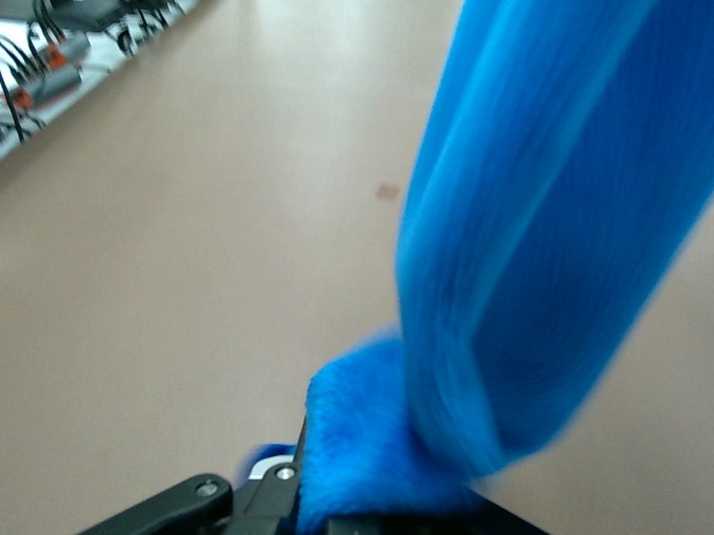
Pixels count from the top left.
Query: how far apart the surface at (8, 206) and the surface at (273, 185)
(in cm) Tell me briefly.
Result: 27.7 centimetres
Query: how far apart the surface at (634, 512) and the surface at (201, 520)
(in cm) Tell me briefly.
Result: 29.8 centimetres
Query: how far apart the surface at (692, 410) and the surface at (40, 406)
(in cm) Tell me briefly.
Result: 48.3 centimetres
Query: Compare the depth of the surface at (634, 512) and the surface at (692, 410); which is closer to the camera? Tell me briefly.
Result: Pretty sure it's the surface at (634, 512).
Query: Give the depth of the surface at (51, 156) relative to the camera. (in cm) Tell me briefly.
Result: The surface at (51, 156) sits about 53.5 centimetres away.
